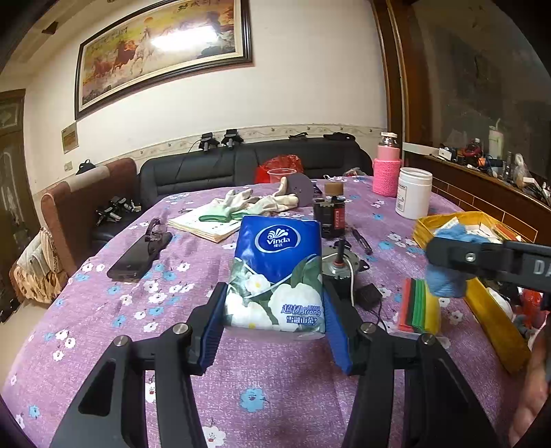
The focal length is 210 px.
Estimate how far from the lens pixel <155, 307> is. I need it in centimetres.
22.9 centimetres.
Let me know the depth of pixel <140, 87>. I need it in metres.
Maybe 1.253 metres.
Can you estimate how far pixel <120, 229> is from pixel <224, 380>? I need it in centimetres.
Looks like 128.7 centimetres.
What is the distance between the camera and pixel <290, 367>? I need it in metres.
Somewhere near 0.162 metres.
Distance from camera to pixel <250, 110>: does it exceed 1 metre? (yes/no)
yes
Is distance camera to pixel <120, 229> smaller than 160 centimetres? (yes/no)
yes
